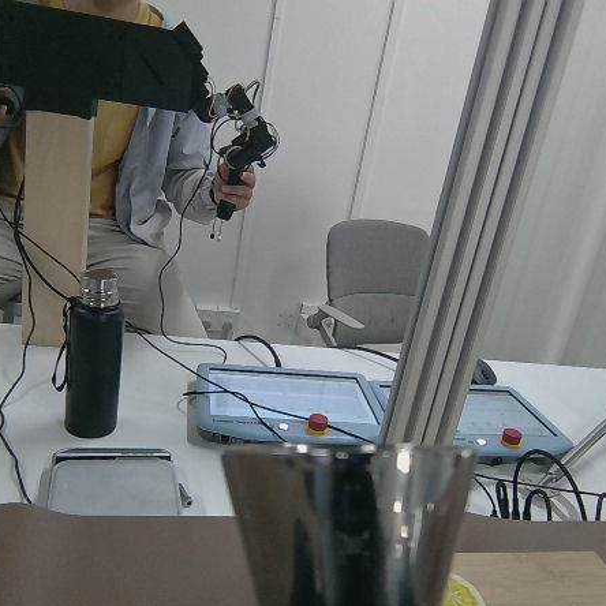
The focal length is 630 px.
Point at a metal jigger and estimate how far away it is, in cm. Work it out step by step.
Position in the image: (350, 528)
Edge pixels: (246, 550), (453, 550)
Apparent size = 453 - 246 = 207 px
Actual size: about 4.5 cm
Distance from the camera = focal length * actual size / apparent size = 630 * 4.5 / 207 = 13.7 cm
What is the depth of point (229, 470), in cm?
14.5
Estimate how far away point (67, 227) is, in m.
1.058
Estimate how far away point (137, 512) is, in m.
0.688
